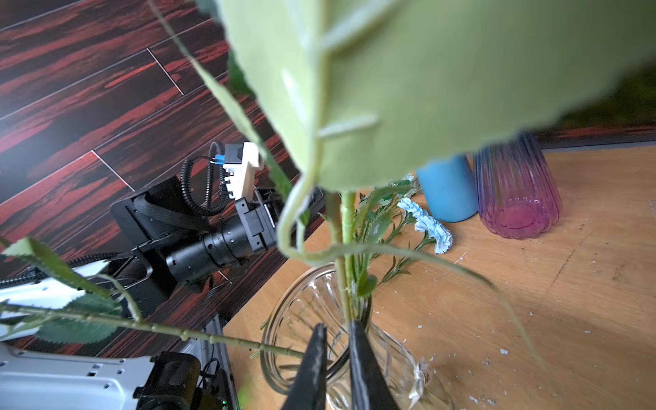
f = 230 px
Q: Straight-line distance, the surface at 253,336 to the surface at 547,305?
A: 536 mm
Q: I'm checking: the surface at 466,268 further than 900 mm from the camera? (yes/no)
A: no
Q: Say the depth of the surface at 253,336.
A: 528 mm
Q: How far does the camera sit from the surface at 266,206?
A: 266 mm
Q: Give me the depth of the surface at 547,305.
A: 278 mm
Q: please estimate depth for the surface at 574,202
A: 352 mm
Q: How much distance separates the camera from the surface at 377,384?
A: 65 mm
